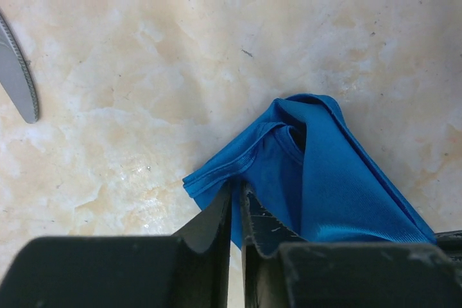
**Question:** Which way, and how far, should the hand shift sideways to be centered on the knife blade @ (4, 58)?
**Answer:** Close to 135mm to the left.

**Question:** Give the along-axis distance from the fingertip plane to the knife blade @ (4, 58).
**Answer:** Approx. 64mm.

